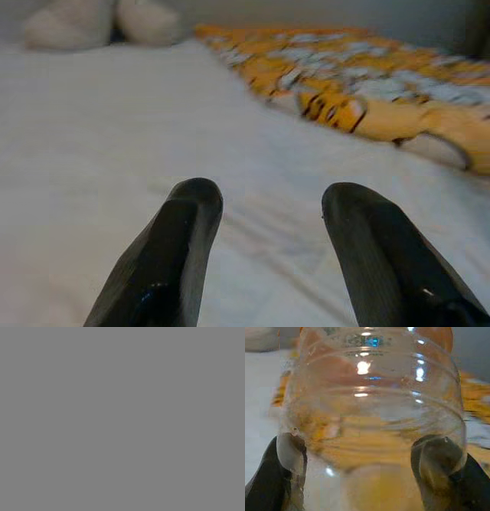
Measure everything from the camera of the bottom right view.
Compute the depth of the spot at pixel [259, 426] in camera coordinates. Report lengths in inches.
17.2

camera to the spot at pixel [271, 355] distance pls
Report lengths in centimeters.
86.9

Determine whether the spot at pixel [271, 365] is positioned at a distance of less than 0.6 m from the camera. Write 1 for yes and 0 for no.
0

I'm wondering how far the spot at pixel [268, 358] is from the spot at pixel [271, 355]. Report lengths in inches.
1.2

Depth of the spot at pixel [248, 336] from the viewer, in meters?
0.911

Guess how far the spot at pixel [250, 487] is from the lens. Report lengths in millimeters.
64

